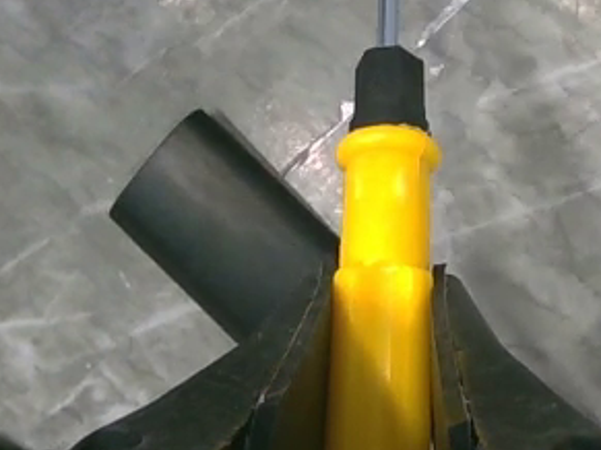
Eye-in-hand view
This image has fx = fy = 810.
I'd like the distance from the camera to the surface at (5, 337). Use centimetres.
25.3
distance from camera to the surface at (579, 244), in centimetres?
18.8
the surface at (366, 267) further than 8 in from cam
no
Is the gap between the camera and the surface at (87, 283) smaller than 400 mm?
yes
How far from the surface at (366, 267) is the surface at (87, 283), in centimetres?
13.0
